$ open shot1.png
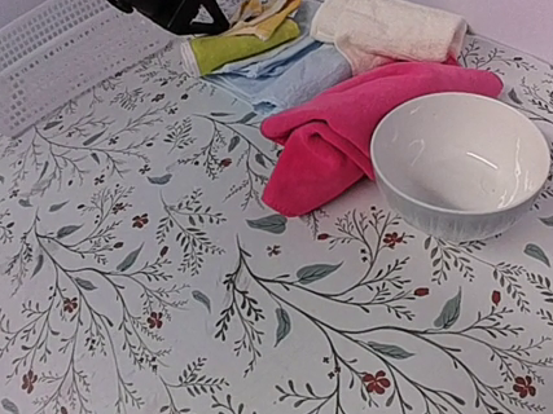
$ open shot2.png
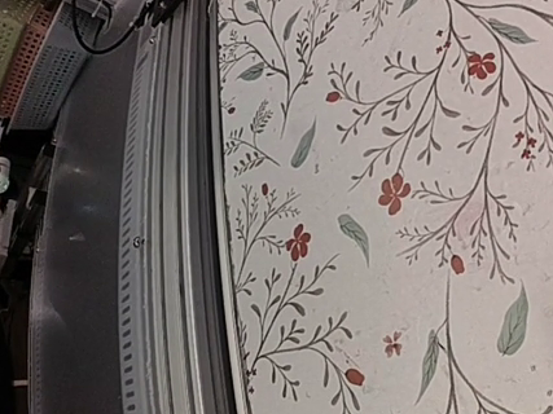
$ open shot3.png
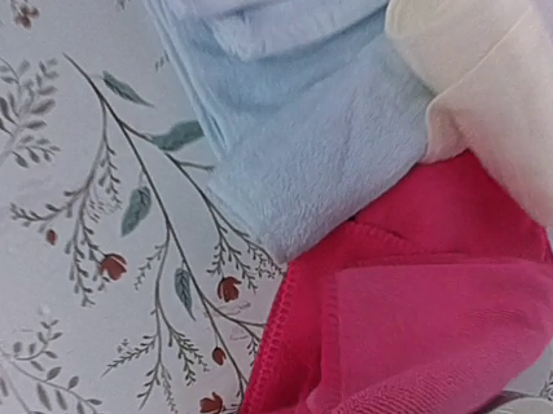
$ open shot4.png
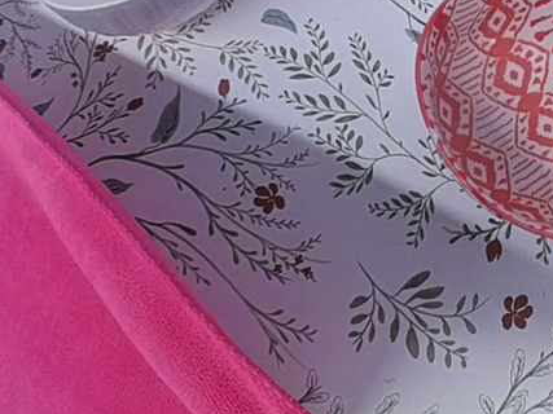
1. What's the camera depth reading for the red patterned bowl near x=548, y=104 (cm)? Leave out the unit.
18.1
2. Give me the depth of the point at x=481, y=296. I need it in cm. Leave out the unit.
18.1
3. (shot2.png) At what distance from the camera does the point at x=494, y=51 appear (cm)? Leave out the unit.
17.7
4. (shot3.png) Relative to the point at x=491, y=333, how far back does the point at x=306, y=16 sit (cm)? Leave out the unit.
3.7
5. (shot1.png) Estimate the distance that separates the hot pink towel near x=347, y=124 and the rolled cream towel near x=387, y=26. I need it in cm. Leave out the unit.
16.2
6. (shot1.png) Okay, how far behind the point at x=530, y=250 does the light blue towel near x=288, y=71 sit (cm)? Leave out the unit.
13.8
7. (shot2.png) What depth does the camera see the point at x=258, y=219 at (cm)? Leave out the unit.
27.0
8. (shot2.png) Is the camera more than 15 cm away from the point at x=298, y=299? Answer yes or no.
Yes
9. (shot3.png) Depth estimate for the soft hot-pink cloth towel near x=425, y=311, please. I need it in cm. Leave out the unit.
16.0
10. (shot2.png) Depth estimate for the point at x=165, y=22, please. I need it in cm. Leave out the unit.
51.6
